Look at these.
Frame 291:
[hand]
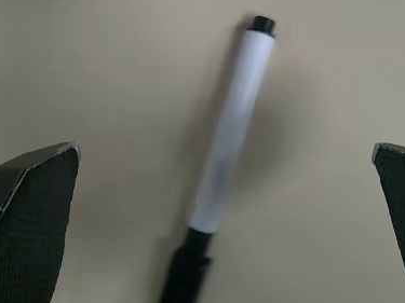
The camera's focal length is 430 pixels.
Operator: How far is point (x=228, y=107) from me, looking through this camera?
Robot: 134 mm
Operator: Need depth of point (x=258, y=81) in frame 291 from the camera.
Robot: 130 mm
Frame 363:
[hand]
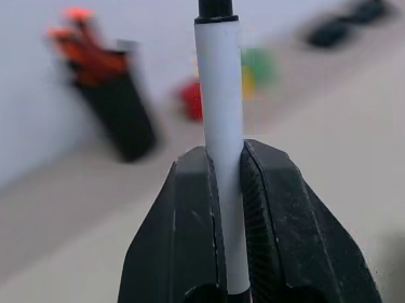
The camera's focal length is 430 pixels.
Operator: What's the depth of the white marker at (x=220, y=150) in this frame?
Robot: 95 mm
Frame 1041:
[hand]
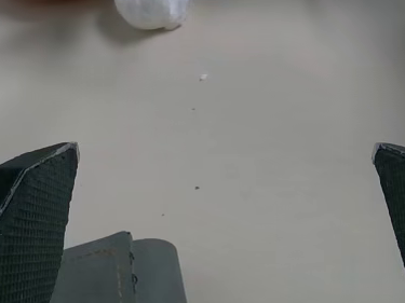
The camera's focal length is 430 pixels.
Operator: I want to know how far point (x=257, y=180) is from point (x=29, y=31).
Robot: 230 mm
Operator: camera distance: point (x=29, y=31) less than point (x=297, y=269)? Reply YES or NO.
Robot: NO
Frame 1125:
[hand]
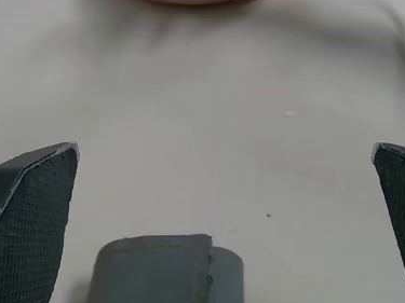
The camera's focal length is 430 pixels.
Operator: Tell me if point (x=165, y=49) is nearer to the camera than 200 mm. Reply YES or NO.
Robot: NO
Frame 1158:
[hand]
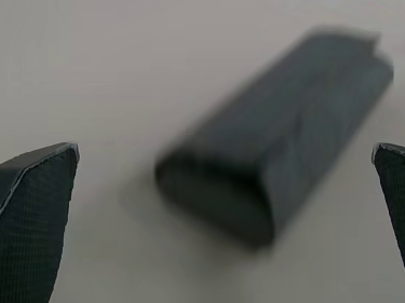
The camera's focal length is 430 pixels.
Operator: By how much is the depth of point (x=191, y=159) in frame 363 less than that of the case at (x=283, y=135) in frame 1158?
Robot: 88 mm
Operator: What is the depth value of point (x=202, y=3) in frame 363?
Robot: 91 mm
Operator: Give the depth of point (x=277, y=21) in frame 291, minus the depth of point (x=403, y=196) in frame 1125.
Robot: 37 mm
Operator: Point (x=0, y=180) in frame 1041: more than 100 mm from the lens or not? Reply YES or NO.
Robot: NO
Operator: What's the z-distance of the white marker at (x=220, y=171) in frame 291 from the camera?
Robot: 136 mm
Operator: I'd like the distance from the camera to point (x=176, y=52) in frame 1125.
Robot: 334 mm
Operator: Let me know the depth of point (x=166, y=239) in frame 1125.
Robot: 180 mm
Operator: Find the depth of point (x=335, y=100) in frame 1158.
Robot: 211 mm
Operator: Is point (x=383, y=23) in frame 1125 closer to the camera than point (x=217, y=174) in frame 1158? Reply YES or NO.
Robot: NO
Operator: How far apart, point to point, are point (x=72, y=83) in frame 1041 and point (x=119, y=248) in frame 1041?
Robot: 155 mm
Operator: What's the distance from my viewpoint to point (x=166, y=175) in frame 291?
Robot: 140 mm
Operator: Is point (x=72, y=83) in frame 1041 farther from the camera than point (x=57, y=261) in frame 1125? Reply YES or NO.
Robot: YES
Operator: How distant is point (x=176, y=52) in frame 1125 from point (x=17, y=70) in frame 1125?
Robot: 126 mm
